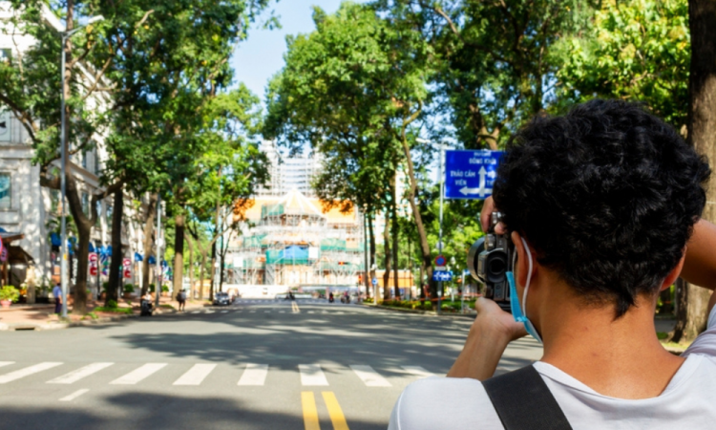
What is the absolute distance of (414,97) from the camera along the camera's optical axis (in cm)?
3288

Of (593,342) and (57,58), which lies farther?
(57,58)

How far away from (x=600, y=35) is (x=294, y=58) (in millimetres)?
16623

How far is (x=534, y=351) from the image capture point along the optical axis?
17.8 metres

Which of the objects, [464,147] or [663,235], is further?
[464,147]

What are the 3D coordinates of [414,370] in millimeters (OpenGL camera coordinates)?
(868, -2372, -12617)

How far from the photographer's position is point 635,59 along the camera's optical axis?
75.6 ft

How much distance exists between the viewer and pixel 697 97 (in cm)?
1555

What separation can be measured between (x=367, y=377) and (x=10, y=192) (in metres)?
35.9

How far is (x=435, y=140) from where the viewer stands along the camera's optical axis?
125ft

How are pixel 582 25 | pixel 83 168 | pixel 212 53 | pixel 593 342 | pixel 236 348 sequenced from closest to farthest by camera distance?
pixel 593 342
pixel 236 348
pixel 582 25
pixel 212 53
pixel 83 168

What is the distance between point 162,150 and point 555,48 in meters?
13.5

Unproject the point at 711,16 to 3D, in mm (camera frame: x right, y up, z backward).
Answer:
(6522, 3653, -15219)

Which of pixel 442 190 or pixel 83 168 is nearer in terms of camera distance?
pixel 442 190

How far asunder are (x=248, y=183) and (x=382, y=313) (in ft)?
52.4

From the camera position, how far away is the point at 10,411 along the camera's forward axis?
27.8ft

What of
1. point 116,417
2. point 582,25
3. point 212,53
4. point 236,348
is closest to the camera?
point 116,417

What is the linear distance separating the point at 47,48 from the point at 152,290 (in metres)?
41.6

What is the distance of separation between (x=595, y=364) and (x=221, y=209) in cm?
6171

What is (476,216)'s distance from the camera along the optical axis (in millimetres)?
37406

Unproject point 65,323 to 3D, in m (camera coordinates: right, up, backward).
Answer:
(-9.37, -3.47, -26.44)

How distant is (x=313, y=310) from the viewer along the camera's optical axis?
4609 centimetres

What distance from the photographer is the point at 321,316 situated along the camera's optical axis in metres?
35.6
